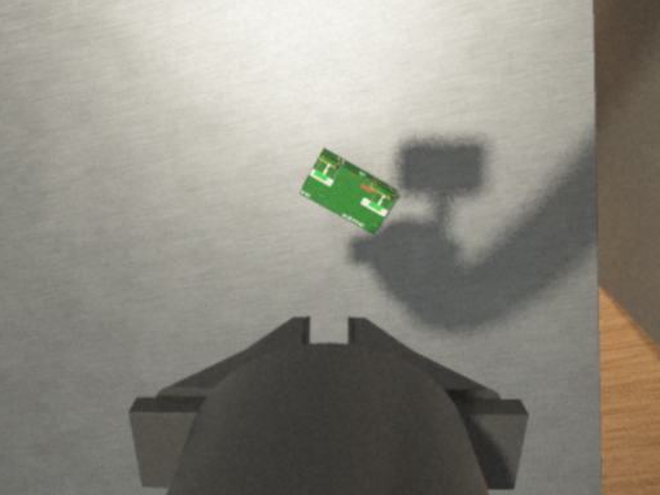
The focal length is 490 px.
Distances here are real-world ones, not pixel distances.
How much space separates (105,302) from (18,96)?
0.219m

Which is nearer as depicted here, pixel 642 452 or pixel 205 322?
pixel 205 322

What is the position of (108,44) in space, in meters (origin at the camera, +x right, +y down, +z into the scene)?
(-0.195, -0.178, 0.431)

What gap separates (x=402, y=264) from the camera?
0.497 metres

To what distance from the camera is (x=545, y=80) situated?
0.422m

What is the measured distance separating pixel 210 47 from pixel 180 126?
0.250 ft

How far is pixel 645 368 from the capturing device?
4.729 feet

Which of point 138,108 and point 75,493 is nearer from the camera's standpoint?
point 138,108

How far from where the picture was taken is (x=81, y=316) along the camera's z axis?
1.781 ft

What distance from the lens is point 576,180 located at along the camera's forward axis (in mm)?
454

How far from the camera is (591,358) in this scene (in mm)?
527

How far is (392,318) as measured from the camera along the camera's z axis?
1.710ft

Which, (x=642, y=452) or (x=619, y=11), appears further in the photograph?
(x=642, y=452)

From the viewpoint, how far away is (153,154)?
1.532ft

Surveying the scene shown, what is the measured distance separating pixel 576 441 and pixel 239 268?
17.14 inches

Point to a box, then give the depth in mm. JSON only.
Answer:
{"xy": [349, 191], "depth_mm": 439}

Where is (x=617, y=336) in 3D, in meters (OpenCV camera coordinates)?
(0.823, 0.254, 1.405)

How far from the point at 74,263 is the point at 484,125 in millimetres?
433
